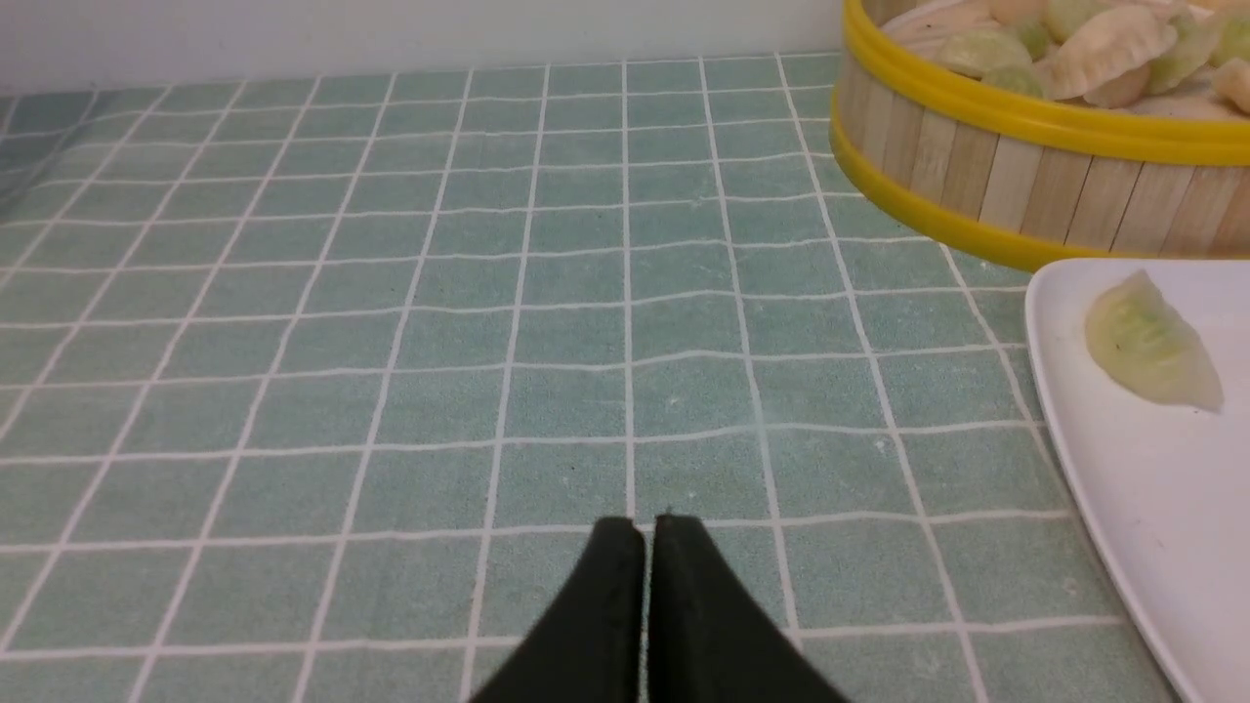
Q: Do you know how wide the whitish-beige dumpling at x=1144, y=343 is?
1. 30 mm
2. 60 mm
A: 1
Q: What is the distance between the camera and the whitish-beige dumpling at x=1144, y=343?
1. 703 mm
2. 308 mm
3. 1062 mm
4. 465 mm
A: 2
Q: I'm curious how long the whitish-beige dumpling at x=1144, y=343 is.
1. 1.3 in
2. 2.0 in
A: 2
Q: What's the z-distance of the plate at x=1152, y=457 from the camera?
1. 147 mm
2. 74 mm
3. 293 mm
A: 3
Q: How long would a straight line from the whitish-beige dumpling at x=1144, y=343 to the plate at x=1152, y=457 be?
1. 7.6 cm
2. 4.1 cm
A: 2
